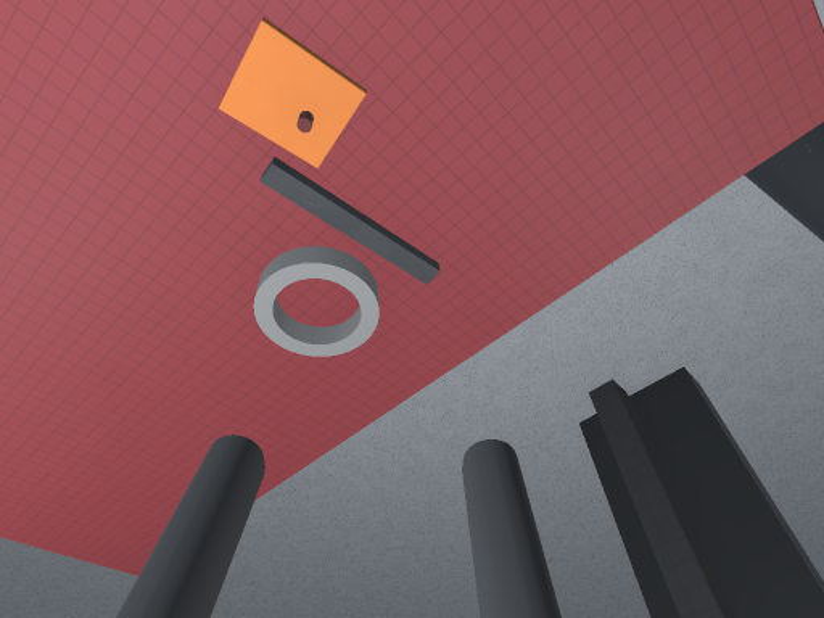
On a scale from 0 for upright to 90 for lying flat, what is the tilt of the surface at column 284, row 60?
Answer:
About 90 degrees.
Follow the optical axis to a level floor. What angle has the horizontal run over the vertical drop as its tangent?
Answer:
About 41 degrees.
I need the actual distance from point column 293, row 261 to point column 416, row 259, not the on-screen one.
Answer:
About 4 inches.
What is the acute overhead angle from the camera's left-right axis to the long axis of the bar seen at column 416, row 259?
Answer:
About 39 degrees.
